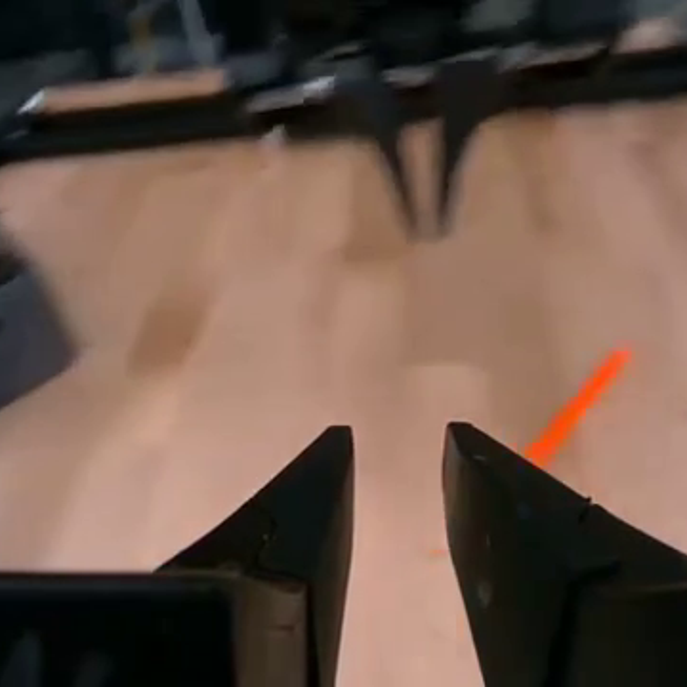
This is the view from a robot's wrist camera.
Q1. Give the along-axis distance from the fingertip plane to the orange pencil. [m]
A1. 0.199

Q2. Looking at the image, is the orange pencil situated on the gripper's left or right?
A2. right

